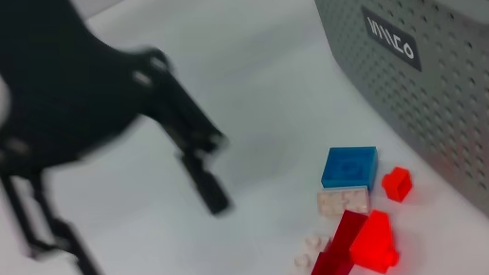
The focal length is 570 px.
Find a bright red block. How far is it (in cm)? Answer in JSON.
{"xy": [397, 184], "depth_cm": 35.2}
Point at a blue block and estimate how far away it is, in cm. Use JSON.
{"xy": [350, 167], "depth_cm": 38.2}
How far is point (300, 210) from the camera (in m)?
0.385
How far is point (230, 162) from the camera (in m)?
0.444
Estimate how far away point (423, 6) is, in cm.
26.1
